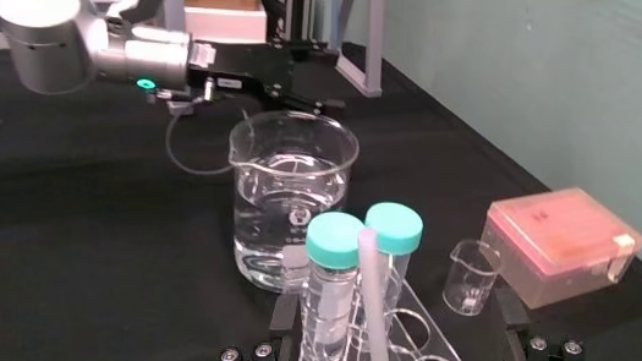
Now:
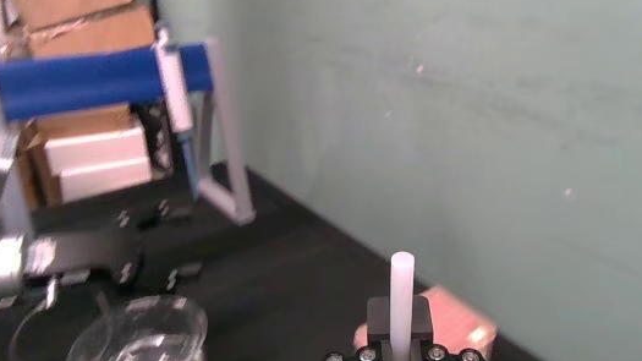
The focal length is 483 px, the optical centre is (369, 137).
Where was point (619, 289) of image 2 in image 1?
out of view
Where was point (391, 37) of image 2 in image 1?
out of view
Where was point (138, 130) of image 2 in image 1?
[262, 13]
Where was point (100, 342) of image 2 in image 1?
[255, 136]
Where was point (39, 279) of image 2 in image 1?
[201, 75]
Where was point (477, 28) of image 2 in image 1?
out of view
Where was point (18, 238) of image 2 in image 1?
[185, 34]
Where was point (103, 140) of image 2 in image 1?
[229, 15]
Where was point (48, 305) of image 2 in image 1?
[205, 100]
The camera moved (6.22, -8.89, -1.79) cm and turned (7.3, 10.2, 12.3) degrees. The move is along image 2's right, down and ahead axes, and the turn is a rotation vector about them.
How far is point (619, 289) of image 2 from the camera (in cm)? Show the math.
In image 1: out of view, so can't triangulate
Depth by eye ≈ 72.6 cm
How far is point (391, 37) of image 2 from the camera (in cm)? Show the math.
In image 1: out of view, so can't triangulate
Depth by eye ≈ 96.9 cm
